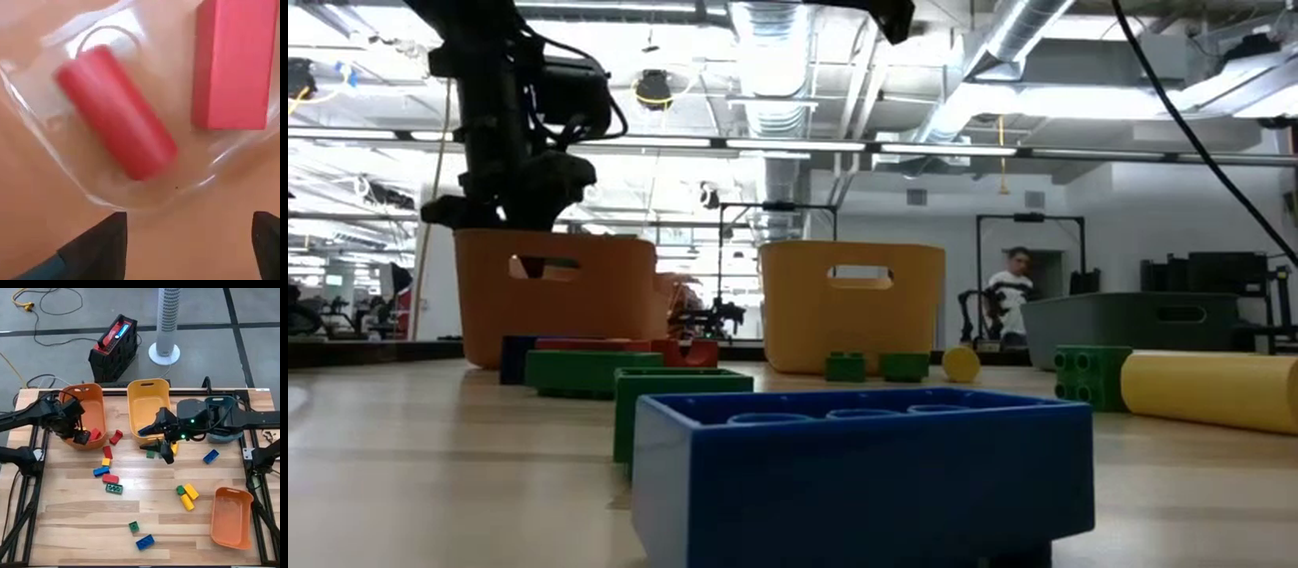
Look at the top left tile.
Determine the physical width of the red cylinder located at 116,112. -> Roughly 1.1 in
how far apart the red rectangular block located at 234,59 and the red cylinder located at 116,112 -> Roughly 2.3 in
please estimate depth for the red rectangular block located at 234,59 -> Roughly 5.7 in
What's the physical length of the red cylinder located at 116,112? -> Roughly 2.4 in
